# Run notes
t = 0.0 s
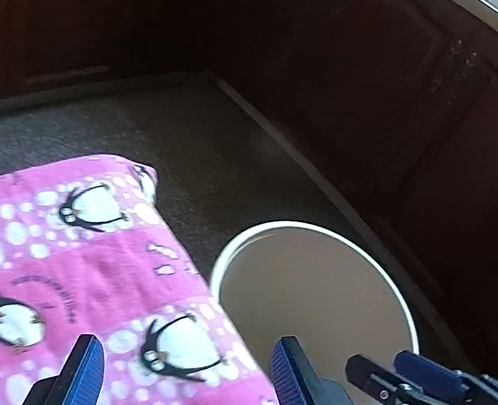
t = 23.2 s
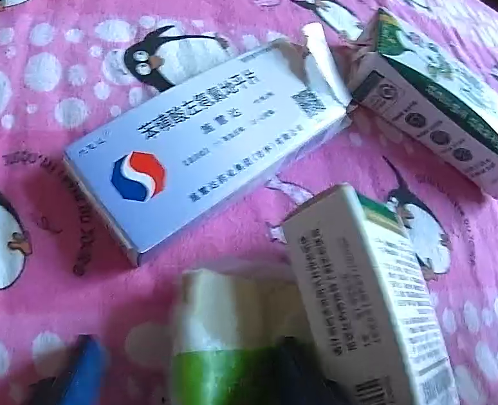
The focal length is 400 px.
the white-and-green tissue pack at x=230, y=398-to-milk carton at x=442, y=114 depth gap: 83 mm
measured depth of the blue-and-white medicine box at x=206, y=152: 138 mm
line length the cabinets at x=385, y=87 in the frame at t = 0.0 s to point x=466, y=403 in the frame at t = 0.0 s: 972 mm
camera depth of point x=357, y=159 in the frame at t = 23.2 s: 186 mm
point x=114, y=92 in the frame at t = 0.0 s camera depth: 1364 mm
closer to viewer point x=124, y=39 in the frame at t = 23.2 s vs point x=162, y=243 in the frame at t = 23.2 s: point x=162, y=243 in the frame at t = 23.2 s
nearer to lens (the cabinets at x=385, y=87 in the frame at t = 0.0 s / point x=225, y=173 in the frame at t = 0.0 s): the cabinets at x=385, y=87 in the frame at t = 0.0 s
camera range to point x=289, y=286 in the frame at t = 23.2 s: 125 mm
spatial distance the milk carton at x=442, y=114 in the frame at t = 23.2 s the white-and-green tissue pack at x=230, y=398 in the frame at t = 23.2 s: 164 mm
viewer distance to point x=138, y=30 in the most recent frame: 174 mm
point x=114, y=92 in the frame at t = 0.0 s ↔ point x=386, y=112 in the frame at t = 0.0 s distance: 935 mm
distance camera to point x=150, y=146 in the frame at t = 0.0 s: 1239 mm
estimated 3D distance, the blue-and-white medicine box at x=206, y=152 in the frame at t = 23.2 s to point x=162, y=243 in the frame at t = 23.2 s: 36 mm
